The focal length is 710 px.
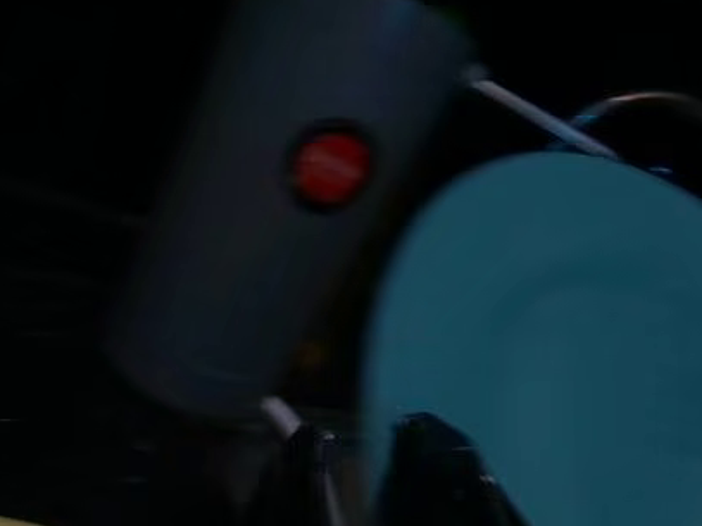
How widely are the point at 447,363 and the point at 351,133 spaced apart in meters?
0.229

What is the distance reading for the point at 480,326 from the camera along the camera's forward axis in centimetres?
14.1

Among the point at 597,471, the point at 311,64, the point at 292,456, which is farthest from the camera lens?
the point at 311,64

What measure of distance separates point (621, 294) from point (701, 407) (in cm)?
3.7

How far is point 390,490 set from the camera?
9.7 cm

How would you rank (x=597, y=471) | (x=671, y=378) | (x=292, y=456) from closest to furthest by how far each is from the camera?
(x=292, y=456) → (x=597, y=471) → (x=671, y=378)

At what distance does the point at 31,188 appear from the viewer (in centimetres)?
40.2

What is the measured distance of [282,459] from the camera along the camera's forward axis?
96 mm

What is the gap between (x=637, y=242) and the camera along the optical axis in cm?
18.9

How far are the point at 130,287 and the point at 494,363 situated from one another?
287 mm

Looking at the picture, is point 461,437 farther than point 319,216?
No

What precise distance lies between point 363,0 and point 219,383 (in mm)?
208

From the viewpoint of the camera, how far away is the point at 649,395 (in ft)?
0.580

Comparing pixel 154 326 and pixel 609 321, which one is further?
pixel 154 326

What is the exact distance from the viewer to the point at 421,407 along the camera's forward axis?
0.383ft

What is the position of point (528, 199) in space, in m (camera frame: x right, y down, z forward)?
(0.039, -0.014, 0.158)

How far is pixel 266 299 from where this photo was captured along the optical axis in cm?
36.7

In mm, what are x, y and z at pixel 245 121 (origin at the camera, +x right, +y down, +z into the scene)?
(-51, -68, 341)

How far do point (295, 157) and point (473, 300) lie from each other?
0.700 ft

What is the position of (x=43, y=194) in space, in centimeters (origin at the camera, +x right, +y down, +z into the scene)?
(-18.0, -4.1, 40.6)

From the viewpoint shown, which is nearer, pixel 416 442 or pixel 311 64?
pixel 416 442

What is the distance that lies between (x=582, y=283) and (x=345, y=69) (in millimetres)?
194

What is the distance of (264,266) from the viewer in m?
0.358
